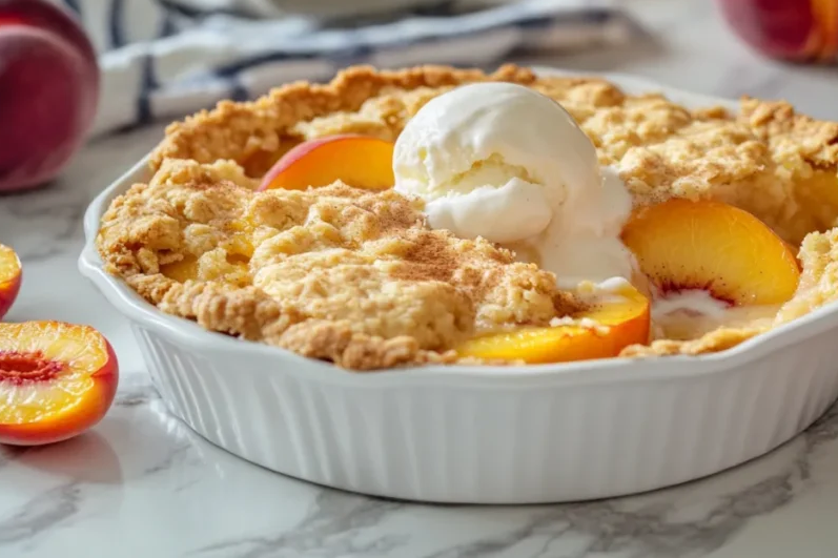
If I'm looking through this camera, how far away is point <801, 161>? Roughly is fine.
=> about 72 cm
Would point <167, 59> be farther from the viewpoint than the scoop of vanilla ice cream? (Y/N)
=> Y
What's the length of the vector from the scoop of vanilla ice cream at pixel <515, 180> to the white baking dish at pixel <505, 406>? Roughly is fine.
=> about 10 cm
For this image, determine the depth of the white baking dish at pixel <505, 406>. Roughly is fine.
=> about 60 cm
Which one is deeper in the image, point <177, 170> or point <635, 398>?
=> point <177, 170>
